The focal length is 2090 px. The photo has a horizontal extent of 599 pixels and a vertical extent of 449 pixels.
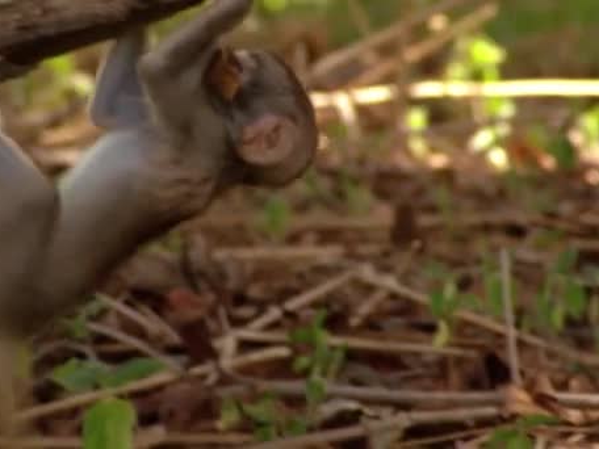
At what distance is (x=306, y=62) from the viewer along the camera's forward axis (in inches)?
305

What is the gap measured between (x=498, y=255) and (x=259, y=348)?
0.96 metres

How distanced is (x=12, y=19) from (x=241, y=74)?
51 centimetres

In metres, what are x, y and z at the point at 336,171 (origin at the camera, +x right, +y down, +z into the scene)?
(0.11, -0.16, 6.34)

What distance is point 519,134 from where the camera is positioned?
693 cm

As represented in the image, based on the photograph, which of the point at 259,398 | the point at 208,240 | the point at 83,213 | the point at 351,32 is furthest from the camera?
the point at 351,32

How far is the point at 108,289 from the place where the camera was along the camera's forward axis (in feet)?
16.5

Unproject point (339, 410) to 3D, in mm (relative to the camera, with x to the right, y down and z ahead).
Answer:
(79, 367, 4130)

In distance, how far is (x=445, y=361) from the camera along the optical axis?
4674 mm

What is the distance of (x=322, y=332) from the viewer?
445 centimetres

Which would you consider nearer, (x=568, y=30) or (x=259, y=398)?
(x=259, y=398)

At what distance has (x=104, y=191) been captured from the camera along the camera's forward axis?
144 inches

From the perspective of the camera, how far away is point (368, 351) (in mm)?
4732

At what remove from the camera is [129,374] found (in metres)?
4.06

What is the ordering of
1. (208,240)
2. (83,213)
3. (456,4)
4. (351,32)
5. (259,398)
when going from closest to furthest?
(83,213), (259,398), (208,240), (456,4), (351,32)

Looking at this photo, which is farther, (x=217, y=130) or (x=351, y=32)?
(x=351, y=32)

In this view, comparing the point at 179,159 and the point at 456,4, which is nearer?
the point at 179,159

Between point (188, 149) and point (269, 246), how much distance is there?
189cm

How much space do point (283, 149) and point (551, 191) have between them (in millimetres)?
2672

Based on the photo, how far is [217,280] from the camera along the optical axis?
5128 mm

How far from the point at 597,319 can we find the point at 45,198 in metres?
1.83

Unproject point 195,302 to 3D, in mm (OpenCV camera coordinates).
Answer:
(-239, 179, 4788)

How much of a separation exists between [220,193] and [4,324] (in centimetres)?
52
